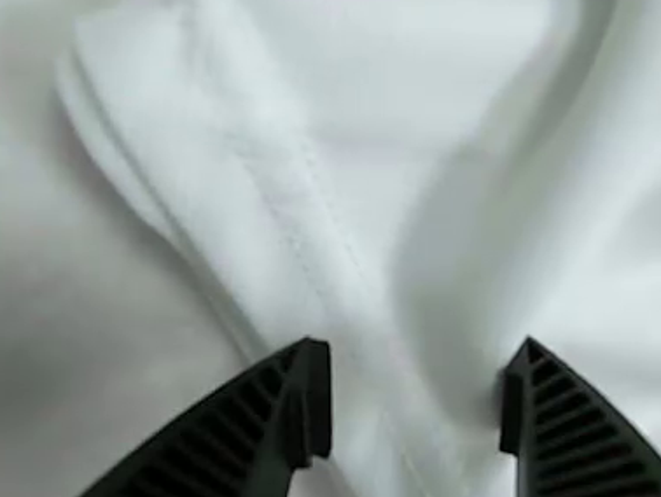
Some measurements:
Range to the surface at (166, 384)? The camera sees the surface at (166, 384) at a depth of 14.1 cm.
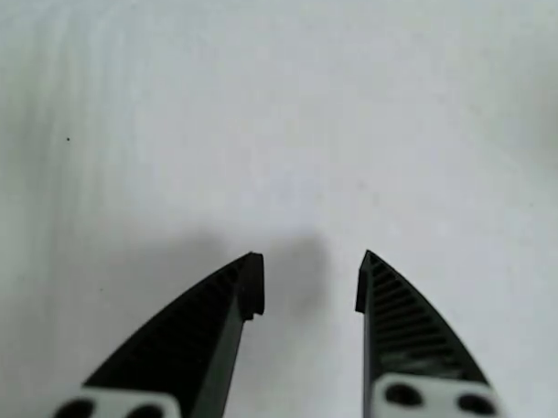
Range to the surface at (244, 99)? The camera sees the surface at (244, 99) at a depth of 16.6 cm.
